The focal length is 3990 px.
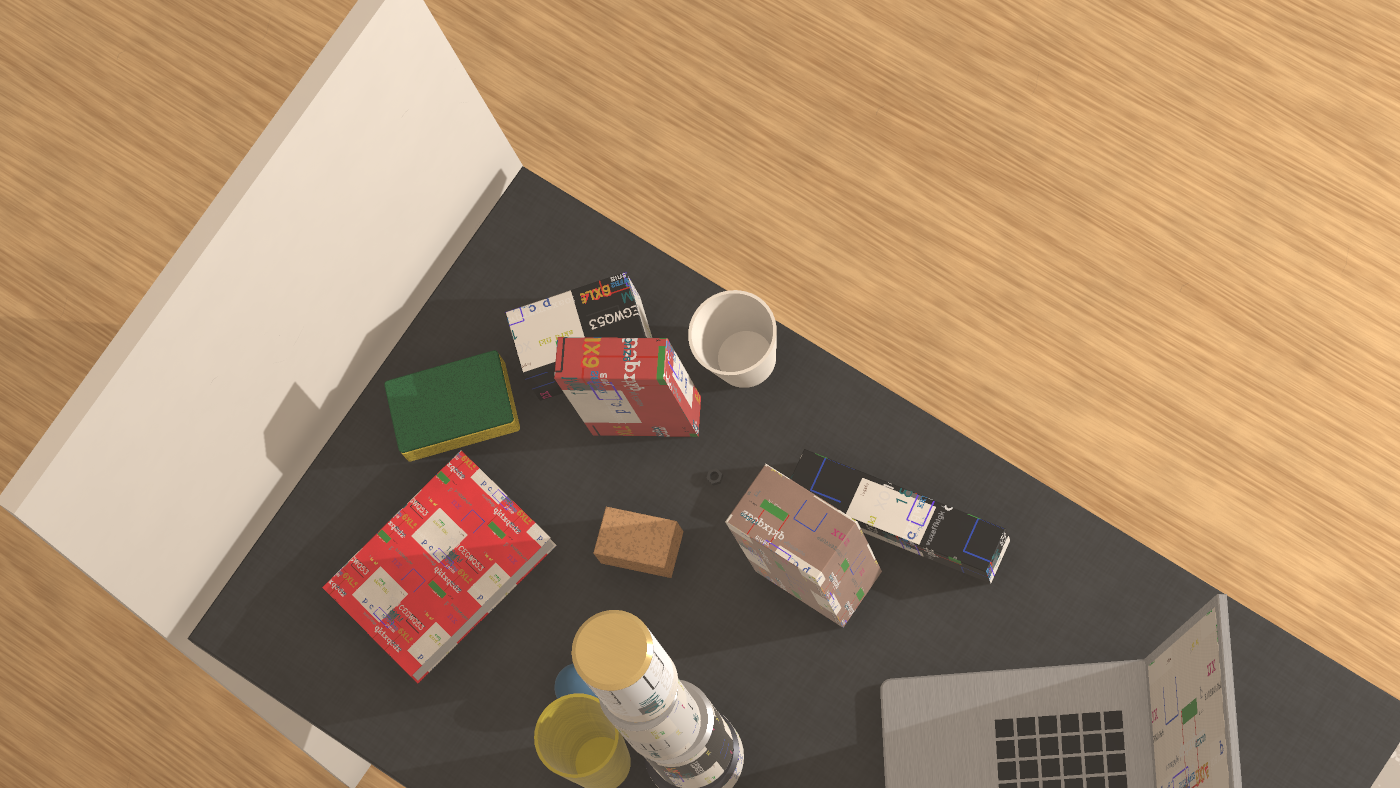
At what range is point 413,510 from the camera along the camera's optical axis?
11.879ft

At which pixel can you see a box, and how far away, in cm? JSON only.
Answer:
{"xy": [628, 386], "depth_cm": 348.8}

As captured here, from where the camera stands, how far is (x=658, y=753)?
132.25 inches

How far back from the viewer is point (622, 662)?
3.166 meters

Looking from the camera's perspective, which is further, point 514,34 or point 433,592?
point 514,34

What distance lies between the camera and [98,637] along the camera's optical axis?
440.8cm

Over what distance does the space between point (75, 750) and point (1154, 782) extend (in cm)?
142.2

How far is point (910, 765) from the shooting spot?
3488 mm

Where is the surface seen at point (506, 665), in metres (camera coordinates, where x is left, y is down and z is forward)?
(0.174, 0.244, 3.591)

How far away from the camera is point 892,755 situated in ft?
11.460

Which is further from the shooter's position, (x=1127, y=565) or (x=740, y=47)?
(x=740, y=47)

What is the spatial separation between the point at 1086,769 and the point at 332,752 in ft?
3.370

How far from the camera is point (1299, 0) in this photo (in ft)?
14.405

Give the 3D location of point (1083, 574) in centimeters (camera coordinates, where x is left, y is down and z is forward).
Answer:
(-33.8, 15.9, 352.5)

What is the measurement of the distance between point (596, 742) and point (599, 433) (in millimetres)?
286

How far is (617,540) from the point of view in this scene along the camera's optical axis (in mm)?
3569

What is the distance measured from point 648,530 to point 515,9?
1143 mm

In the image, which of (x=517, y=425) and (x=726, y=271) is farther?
(x=726, y=271)
